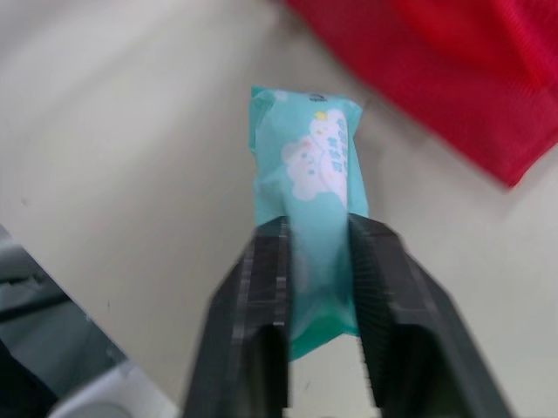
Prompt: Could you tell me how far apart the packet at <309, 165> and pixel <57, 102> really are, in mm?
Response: Just about 158 millimetres.

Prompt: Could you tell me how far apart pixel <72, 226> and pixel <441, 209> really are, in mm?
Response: Just about 173 millimetres.

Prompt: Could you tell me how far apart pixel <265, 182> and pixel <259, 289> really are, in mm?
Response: Just about 47 millimetres.

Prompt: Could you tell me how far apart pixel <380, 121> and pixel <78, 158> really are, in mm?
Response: Just about 152 millimetres.

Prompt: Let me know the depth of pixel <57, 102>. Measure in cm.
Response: 18.1 centimetres from the camera.

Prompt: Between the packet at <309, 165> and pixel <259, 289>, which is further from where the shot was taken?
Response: The packet at <309, 165> is further away.

